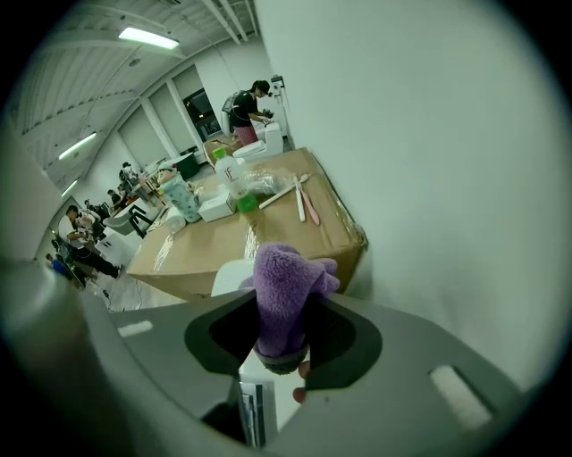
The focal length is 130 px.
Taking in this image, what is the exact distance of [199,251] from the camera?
33.2 cm

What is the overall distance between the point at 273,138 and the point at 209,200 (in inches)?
55.49

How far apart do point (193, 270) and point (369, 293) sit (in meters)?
0.414

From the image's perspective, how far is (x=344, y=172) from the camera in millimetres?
278

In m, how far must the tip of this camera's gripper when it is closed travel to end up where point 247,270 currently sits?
0.086

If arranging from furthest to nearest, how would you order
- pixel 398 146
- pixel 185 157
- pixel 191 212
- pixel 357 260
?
1. pixel 185 157
2. pixel 191 212
3. pixel 357 260
4. pixel 398 146

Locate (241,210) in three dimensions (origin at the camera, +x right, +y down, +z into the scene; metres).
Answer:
(-0.134, -0.037, 0.394)

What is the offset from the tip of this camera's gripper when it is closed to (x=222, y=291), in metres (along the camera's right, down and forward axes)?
(-0.079, 0.041, 0.055)

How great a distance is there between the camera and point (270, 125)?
1490mm

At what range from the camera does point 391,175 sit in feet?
0.427

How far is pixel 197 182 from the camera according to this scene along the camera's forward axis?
680 millimetres

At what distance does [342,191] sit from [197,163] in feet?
13.702

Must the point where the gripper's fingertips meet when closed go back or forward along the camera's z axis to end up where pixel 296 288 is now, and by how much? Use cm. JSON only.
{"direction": "back", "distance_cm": 3.1}

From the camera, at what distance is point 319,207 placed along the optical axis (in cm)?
33.1

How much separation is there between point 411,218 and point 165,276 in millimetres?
563

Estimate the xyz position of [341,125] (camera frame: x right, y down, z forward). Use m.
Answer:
(0.106, -0.186, 0.214)

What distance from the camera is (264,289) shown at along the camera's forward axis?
0.247 ft

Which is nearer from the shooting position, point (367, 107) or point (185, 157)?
point (367, 107)

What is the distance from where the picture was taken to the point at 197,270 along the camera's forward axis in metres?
0.284

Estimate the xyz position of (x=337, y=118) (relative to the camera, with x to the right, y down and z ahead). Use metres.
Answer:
(0.102, -0.209, 0.221)

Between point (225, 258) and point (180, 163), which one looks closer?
point (225, 258)

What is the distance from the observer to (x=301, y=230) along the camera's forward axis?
0.301 m

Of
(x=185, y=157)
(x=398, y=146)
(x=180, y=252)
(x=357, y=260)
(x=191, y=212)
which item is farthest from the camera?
(x=185, y=157)

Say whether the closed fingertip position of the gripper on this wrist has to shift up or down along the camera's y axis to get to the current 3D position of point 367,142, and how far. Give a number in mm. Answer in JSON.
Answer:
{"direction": "up", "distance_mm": 165}

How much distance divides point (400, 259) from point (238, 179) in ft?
1.213

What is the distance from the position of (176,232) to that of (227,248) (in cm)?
28.9
